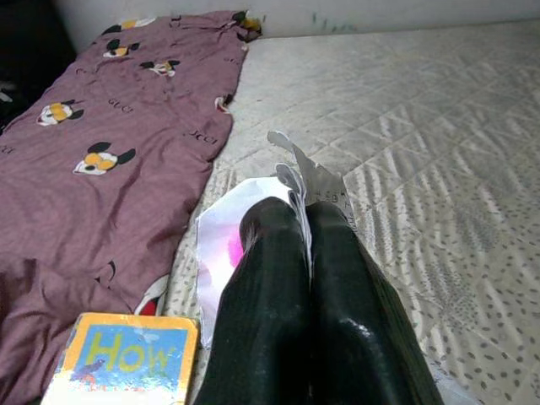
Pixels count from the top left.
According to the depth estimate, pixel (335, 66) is 1.028 m from the camera.
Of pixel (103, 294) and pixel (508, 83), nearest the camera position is pixel (103, 294).
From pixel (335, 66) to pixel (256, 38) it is 0.381 m.
